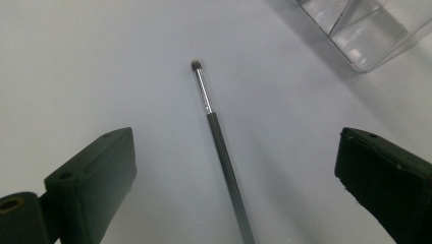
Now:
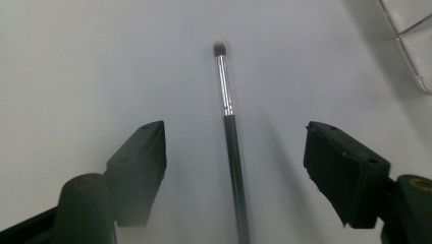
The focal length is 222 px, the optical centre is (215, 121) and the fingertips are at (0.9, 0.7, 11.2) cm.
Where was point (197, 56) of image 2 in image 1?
[178, 73]
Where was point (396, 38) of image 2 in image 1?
[327, 38]
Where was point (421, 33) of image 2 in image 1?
[341, 31]
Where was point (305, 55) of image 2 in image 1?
[263, 60]
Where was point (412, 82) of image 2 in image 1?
[348, 67]
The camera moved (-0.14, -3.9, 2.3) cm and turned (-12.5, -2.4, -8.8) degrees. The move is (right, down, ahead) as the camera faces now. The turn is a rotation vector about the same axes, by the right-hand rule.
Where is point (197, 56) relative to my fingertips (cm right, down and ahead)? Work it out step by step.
In image 1: (178, 73)
Lens distortion: small
With the camera's turn undone = (178, 73) rotated by (12.5, 2.4, 8.8) degrees = (197, 15)
Disparity in y = 15 − 56 = -41 px
Pixels from centre = 15 − 121 = -106 px
Depth = (focal length × move down − pixels from centre × move ahead) / disparity = (222 × (-3.9) − (-106) × 2.3) / (-41) = (-865.8 − (-243.8)) / (-41) = -622 / (-41) = 15.2 cm
Right of the camera = (x − centre x) × depth / focal length = (197 − 215) × 15.2 / 222 = -1.2 cm
Down from the camera = (y − centre y) × depth / focal length = (56 − 121) × 15.2 / 222 = -4.5 cm
From the fingertips = (right, down, depth) − fingertips = (-1.2, -4.5, 15.2) − (0.9, 0.7, 11.2) = (-2.1, -5.2, 4.0) cm
Between the fingers? no
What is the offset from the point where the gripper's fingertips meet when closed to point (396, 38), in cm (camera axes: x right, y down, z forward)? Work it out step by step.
In image 1: (327, 38)
Lens distortion: small
With the camera's turn undone = (327, 38) rotated by (12.5, 2.4, 8.8) degrees = (369, -3)
Disparity in y = -3 − 38 = -41 px
Pixels from centre = -3 − 121 = -124 px
Depth = (focal length × move down − pixels from centre × move ahead) / disparity = (222 × (-3.9) − (-124) × 2.3) / (-41) = (-865.8 − (-285.2)) / (-41) = -580.6 / (-41) = 14.2 cm
Right of the camera ≈ 11.7 cm
Down from the camera ≈ -5.4 cm
From the fingertips = (right, down, depth) − fingertips = (11.7, -5.4, 14.2) − (0.9, 0.7, 11.2) = (10.8, -6.1, 3.0) cm
Between the fingers? no
